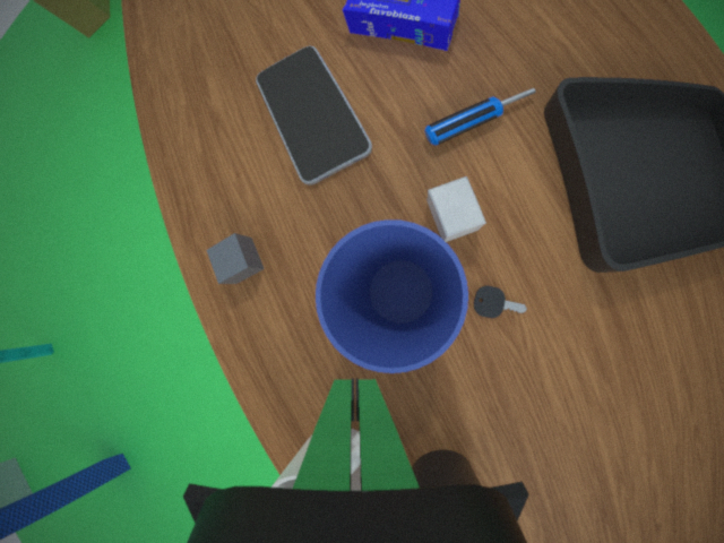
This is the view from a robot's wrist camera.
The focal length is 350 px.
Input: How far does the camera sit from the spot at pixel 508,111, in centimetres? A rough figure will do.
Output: 29 cm
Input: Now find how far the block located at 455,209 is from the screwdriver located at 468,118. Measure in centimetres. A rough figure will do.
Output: 9 cm
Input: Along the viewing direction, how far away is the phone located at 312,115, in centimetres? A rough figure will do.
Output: 31 cm
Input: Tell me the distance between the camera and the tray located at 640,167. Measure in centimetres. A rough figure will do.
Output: 26 cm
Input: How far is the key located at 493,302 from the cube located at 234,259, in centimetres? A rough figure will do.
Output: 23 cm
